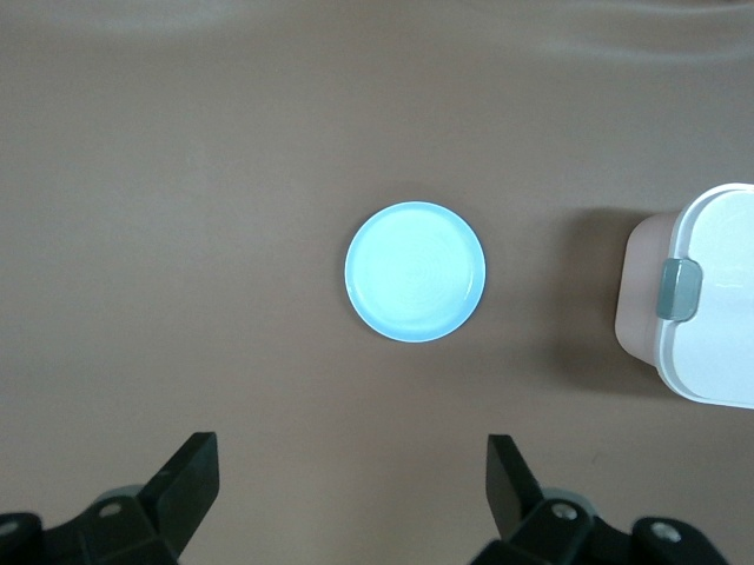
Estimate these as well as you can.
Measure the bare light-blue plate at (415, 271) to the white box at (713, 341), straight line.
I get 0.347 meters.
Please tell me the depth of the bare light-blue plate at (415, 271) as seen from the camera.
0.619 meters from the camera.
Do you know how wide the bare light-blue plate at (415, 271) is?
I'd estimate 0.189 meters.
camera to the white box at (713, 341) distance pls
Its depth is about 0.484 meters.
